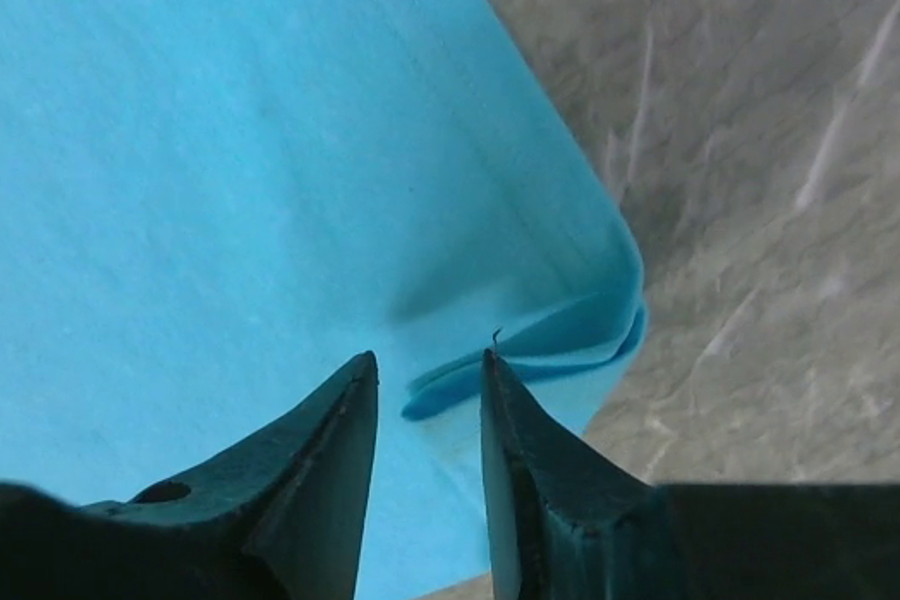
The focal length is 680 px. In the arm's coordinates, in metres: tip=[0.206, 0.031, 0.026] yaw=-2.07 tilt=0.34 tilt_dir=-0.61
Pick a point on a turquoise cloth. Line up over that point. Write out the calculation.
Turquoise cloth: at (225, 138)
Where the gripper would land: (428, 322)
Offset right in the picture ≈ -0.041 m
Offset up in the picture ≈ 0.048 m
Picture right, in the arm's axes = (cos(yaw), sin(yaw)) = (cos(-2.07), sin(-2.07)) = (-0.479, -0.878)
Picture up, in the arm's axes = (-sin(yaw), cos(yaw)) = (0.878, -0.479)
Move = offset right · picture right + offset up · picture up = -0.041 · (-0.479, -0.878) + 0.048 · (0.878, -0.479) = (0.062, 0.013) m
New position = tip + move = (0.206, 0.031) + (0.062, 0.013) = (0.268, 0.044) m
Distance to move = √(0.062² + 0.013²) = 0.063 m
Already lined up (within 0.02 m)? 0.063 ≥ 0.02, so no
